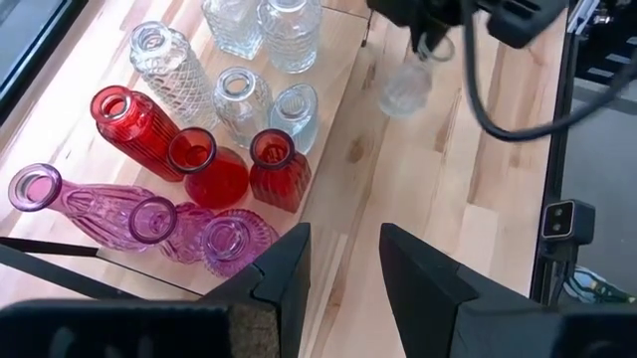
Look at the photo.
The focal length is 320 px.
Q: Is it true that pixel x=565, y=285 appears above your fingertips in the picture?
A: No.
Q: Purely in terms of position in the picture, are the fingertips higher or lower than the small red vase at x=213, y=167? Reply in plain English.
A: The fingertips are lower in the picture.
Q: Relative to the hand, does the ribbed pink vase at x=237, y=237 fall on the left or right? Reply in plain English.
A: For the ribbed pink vase at x=237, y=237, it's left.
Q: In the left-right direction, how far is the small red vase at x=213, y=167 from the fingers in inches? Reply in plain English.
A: 4.4 inches left, roughly.
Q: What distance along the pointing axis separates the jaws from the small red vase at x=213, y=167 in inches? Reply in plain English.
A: That'd be 7.6 inches.
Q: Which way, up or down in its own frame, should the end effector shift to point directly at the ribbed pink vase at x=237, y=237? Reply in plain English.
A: Go down.
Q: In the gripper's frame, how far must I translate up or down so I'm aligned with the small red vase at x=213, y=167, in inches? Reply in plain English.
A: Move 1.4 inches down.
